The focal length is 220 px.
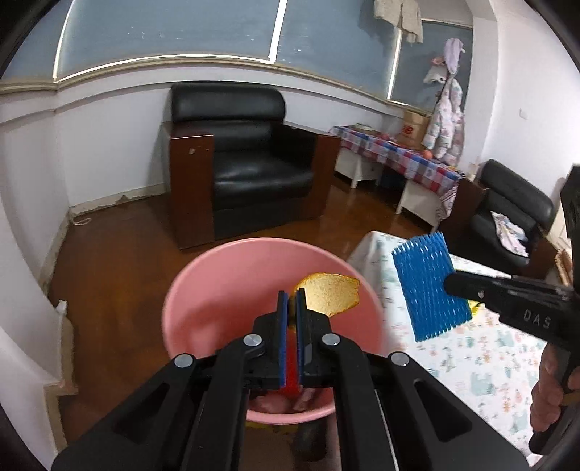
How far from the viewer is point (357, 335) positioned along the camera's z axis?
23.8 centimetres

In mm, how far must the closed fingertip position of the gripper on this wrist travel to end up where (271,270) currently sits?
184

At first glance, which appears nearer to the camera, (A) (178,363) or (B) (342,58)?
(A) (178,363)

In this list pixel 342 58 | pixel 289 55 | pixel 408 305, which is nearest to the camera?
pixel 408 305

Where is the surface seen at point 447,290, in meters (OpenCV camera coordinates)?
(0.128, 0.042, 0.148)

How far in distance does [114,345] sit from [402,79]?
319.5 cm

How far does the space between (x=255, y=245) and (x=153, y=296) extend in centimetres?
72.0

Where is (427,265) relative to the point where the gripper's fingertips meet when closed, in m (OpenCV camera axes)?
(0.119, -0.011, 0.037)

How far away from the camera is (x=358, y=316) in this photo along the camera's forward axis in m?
0.25

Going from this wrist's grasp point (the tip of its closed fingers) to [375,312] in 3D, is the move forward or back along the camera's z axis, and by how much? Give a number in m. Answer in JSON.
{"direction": "forward", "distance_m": 0.090}

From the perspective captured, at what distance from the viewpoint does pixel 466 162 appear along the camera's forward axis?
1.45 m

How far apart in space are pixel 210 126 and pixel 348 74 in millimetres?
1465

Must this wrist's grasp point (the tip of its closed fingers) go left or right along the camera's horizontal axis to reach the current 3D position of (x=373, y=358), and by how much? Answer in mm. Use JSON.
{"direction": "right", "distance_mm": 31}

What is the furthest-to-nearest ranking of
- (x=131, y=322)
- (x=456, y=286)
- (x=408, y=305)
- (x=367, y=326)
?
(x=131, y=322)
(x=367, y=326)
(x=408, y=305)
(x=456, y=286)

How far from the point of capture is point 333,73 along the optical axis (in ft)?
5.17

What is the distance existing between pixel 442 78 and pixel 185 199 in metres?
2.19

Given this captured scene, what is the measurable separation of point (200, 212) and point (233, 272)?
73.8 centimetres

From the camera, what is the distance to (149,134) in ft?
3.78

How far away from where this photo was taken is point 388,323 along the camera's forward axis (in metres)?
0.24

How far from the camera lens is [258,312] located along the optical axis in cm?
33.9

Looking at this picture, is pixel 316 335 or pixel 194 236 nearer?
pixel 316 335

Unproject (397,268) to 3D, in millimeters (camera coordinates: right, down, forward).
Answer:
(95, 27, 183)

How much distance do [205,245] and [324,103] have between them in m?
1.62

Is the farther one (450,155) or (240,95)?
(450,155)

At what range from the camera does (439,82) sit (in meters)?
1.32

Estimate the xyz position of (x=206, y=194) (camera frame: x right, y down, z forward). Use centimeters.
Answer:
(-36.4, -18.7, 89.3)

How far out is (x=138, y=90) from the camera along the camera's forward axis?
91.6 centimetres
